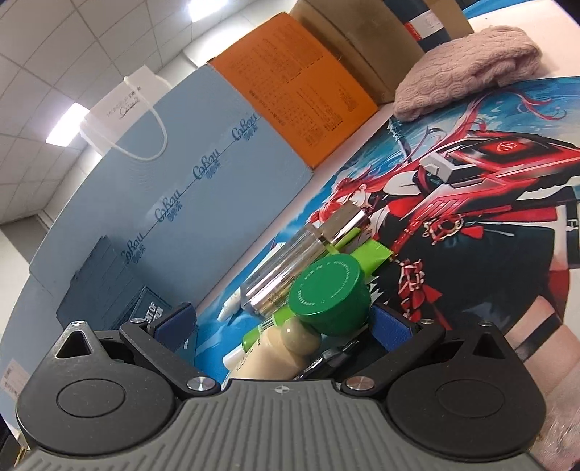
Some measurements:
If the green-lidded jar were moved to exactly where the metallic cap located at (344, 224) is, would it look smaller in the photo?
yes
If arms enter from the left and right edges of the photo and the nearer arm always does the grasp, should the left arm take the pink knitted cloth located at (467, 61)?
no
